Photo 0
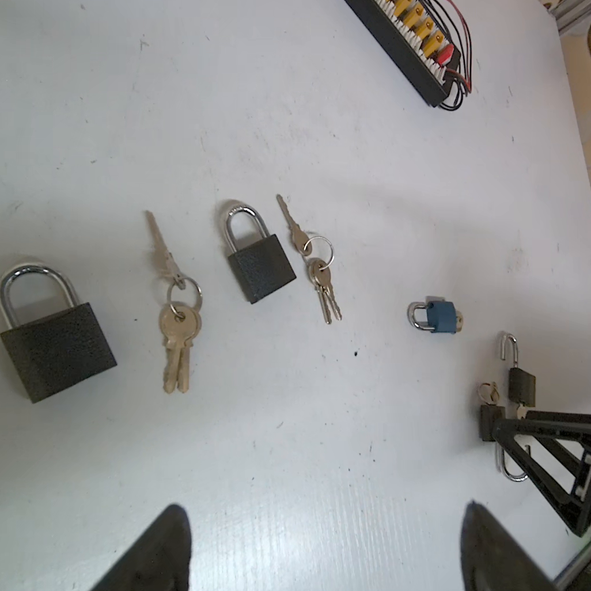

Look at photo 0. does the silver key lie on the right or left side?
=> Left.
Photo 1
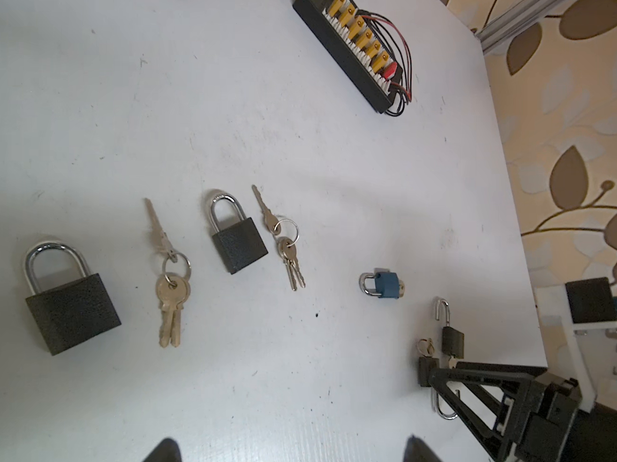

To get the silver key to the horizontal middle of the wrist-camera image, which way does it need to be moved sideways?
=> Right.
